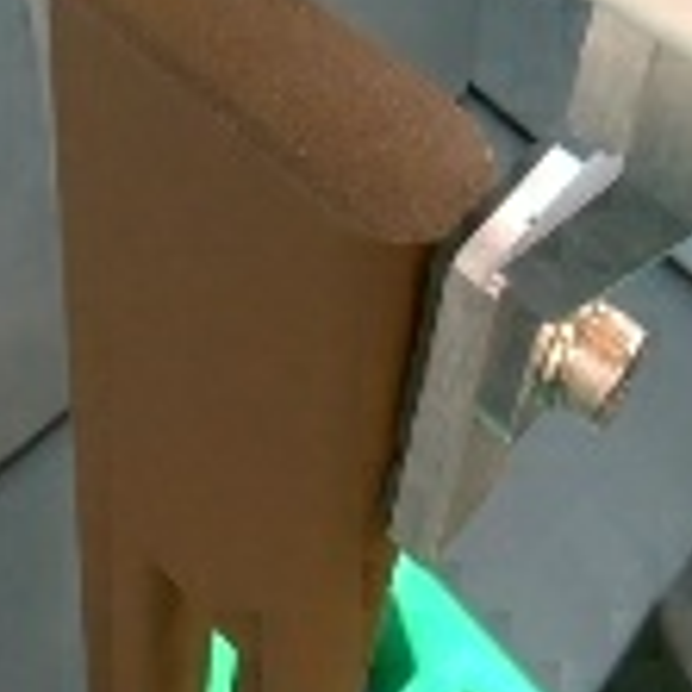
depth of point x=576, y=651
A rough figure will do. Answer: Estimated at 47 centimeters.
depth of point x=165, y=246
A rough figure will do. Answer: Estimated at 15 centimeters.
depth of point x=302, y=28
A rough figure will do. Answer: Estimated at 14 centimeters.
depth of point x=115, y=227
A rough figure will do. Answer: Estimated at 15 centimeters.
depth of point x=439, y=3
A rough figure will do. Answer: Estimated at 65 centimeters.
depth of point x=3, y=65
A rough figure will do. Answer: Estimated at 46 centimeters.
